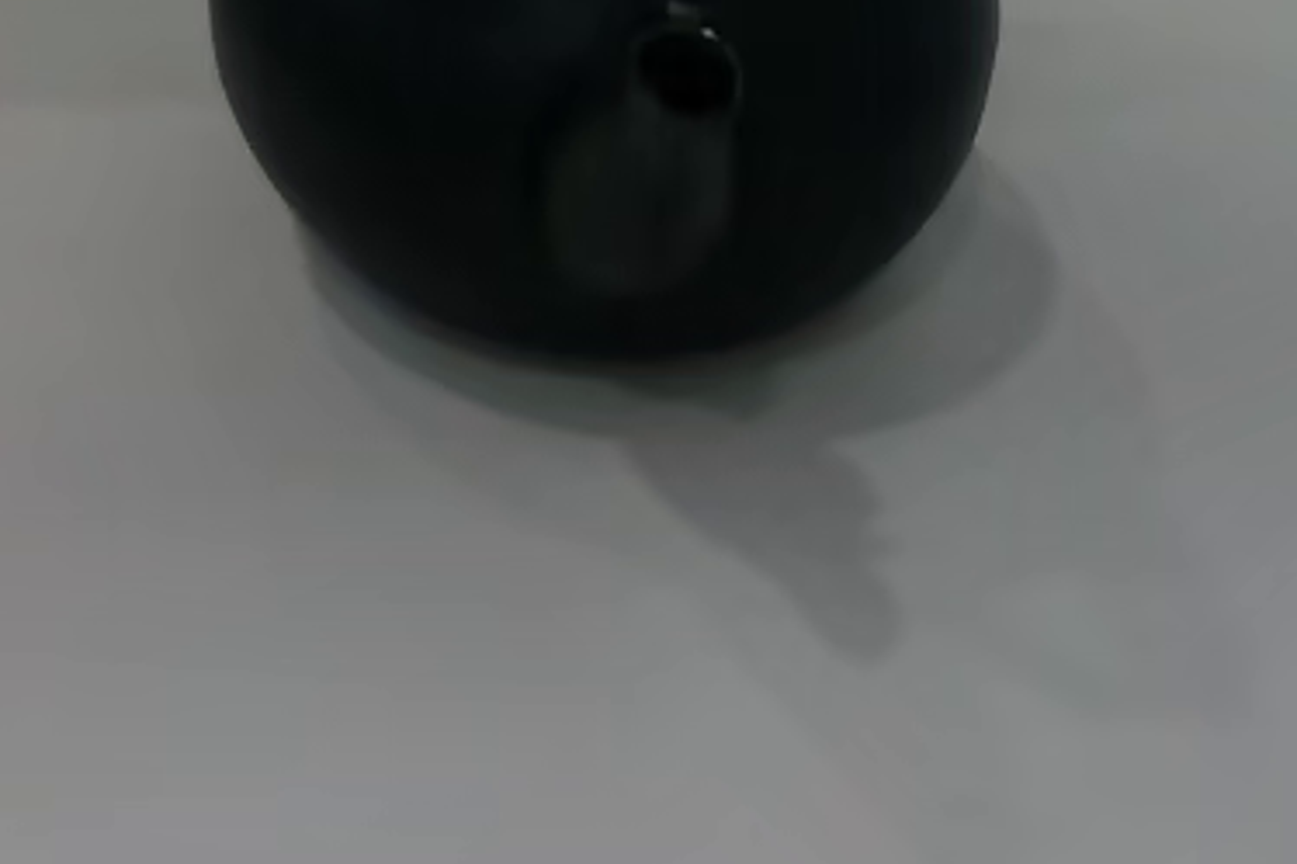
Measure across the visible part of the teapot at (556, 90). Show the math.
Actual size: about 12.3 cm
Edges: (227, 90), (986, 90)
Size in pixels = 986 - 227 = 759 px
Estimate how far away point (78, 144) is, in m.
0.39
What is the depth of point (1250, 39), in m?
0.46
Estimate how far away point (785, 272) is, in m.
0.34
